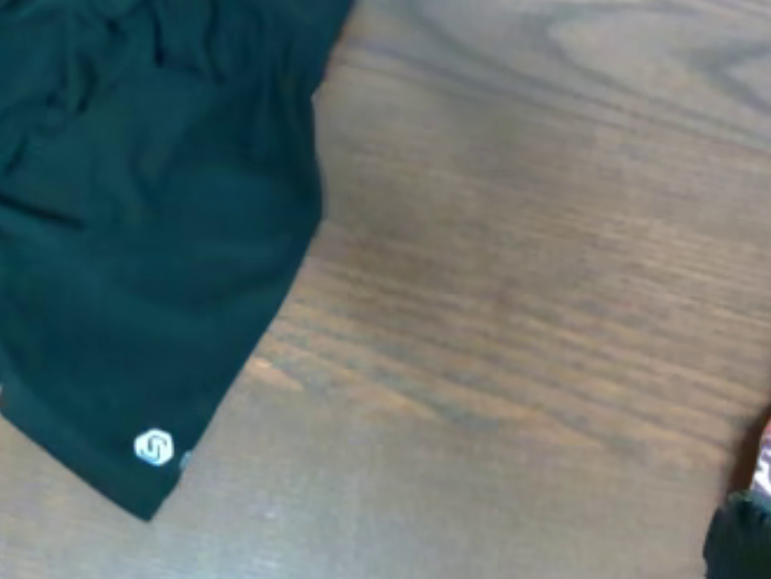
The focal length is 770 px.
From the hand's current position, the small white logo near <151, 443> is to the left.
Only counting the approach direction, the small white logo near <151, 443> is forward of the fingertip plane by 23.5 centimeters.
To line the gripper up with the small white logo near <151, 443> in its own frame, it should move 10.2 centimeters to the left and 17.7 centimeters down.
